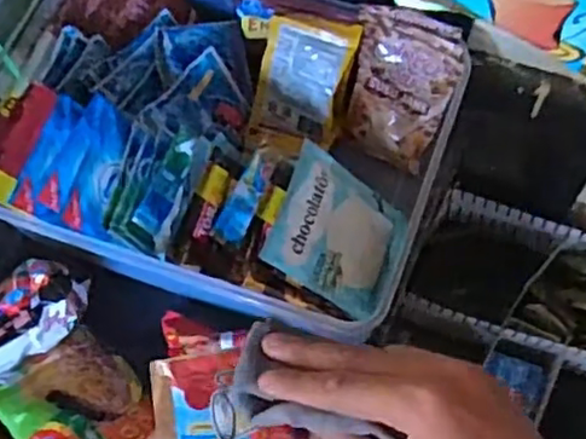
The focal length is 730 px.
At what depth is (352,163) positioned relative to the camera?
63.7 cm

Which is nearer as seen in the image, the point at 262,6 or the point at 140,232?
the point at 140,232

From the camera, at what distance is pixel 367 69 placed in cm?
60.2

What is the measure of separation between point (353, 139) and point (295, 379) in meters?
0.313

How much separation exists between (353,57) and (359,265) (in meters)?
0.179

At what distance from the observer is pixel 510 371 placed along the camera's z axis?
0.676 meters

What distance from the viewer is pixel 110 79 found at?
0.593 metres

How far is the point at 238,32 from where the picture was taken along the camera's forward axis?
0.627 metres

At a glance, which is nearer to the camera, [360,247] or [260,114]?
[360,247]

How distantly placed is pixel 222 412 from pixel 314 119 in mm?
295

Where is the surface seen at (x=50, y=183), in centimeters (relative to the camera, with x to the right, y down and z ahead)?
(-17.0, -2.5, 52.0)

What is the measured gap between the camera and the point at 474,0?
0.867ft

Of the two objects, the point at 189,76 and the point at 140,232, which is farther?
the point at 189,76

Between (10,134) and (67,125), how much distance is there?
0.044 meters

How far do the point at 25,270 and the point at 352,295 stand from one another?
0.234 m

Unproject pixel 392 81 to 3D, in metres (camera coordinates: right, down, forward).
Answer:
(0.079, -0.109, 0.593)

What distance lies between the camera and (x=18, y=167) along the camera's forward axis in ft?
1.718

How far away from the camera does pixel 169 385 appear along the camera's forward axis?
37.3cm

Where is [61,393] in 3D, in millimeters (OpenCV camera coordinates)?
(-165, 124, 515)

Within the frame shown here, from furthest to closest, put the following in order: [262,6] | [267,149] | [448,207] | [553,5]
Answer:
1. [448,207]
2. [262,6]
3. [267,149]
4. [553,5]

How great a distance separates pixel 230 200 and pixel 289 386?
7.78 inches

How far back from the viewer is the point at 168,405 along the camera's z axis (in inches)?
14.66

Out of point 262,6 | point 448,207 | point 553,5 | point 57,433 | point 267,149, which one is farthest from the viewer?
point 448,207
